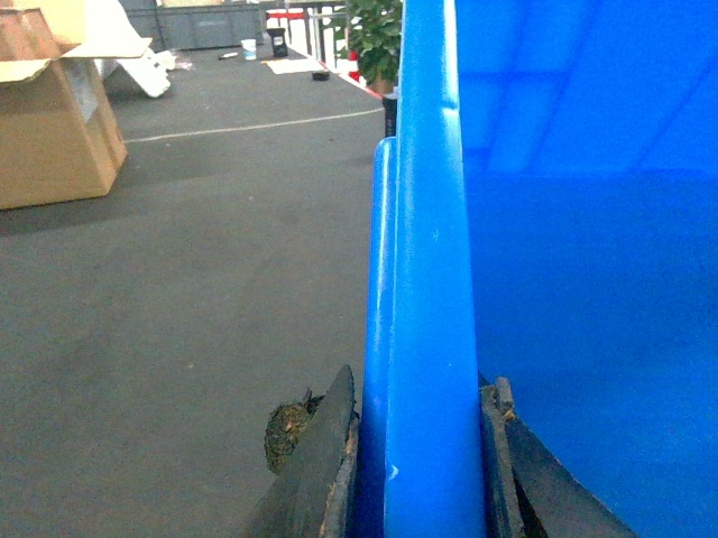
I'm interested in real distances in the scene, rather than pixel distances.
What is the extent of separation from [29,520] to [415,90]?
455 mm

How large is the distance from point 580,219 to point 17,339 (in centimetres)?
65.8

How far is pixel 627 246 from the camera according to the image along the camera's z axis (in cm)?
27.4

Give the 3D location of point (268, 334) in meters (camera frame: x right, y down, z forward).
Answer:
(-0.125, 0.068, 0.561)

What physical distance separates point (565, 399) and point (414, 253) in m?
0.182

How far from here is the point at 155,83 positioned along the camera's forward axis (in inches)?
62.44

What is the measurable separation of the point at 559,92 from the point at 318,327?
0.404 meters

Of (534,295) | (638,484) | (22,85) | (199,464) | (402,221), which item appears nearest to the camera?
(402,221)

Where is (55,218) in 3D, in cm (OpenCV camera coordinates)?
(-59.1, -11.6, 84.6)

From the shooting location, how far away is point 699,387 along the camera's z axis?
0.773 feet

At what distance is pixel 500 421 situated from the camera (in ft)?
0.269

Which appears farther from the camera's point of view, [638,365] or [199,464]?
[199,464]

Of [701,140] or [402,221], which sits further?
[701,140]

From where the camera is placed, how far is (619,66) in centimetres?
22.1

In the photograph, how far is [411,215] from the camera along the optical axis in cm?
9.6

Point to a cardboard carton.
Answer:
(51,112)

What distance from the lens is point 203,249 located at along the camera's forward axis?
74.7cm

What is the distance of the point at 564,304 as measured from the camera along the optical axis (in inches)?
10.16
